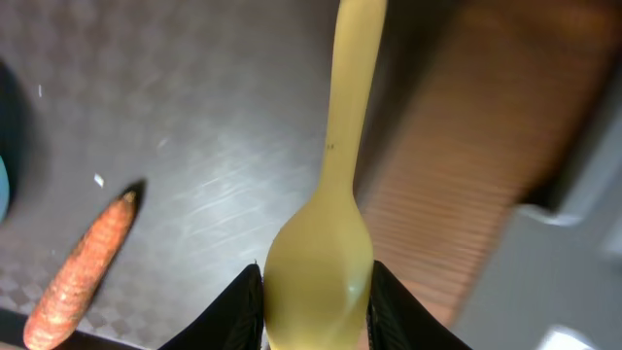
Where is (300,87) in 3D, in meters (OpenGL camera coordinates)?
(-0.004, 0.045, -0.166)

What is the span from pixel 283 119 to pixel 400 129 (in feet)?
0.212

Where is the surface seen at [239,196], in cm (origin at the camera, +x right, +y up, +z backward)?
(-4.0, -1.4, -18.6)

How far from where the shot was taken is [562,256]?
0.640 feet

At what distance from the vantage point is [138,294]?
0.690 ft

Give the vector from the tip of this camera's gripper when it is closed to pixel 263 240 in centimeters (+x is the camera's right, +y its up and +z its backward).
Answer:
(-2.7, -0.7, -10.0)

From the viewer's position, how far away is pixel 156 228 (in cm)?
19.4

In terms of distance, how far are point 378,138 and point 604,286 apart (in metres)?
0.179

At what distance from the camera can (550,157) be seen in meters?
0.176

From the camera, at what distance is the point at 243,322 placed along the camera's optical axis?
73 millimetres

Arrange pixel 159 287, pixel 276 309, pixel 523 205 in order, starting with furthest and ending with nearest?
pixel 159 287
pixel 523 205
pixel 276 309

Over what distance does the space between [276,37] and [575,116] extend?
0.165 metres

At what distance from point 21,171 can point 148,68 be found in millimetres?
103

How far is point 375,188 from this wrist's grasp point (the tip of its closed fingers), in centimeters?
10.1

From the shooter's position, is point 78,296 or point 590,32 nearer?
point 590,32

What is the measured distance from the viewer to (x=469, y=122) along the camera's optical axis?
0.561ft

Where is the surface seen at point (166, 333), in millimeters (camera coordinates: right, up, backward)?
(-100, -113, -221)

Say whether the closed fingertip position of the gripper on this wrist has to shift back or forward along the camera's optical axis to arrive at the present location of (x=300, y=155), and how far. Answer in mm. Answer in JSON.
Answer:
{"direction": "forward", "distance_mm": 82}

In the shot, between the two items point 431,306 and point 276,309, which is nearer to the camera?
point 276,309

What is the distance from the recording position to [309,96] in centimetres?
16.7

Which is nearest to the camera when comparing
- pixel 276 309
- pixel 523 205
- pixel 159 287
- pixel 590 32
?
pixel 276 309

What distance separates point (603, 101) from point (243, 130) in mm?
193

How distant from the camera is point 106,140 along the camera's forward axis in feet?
0.581

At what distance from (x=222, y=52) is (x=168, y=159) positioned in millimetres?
67

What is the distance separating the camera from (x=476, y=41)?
158mm

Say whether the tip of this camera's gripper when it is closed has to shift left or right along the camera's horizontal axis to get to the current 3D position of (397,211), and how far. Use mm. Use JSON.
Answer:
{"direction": "right", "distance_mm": 53}

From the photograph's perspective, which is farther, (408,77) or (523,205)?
(523,205)
